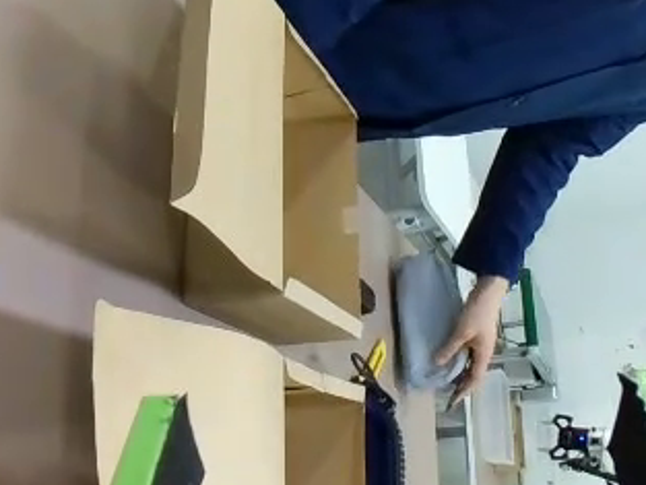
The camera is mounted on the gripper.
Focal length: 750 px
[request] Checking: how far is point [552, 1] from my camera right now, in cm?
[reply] 75.6 cm
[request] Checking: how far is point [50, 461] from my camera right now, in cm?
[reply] 40.4 cm
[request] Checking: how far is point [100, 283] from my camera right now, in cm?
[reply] 47.3 cm
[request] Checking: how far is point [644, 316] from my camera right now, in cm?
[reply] 374.9 cm
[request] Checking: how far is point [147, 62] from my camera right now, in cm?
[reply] 55.5 cm
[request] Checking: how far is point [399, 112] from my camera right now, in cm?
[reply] 91.8 cm
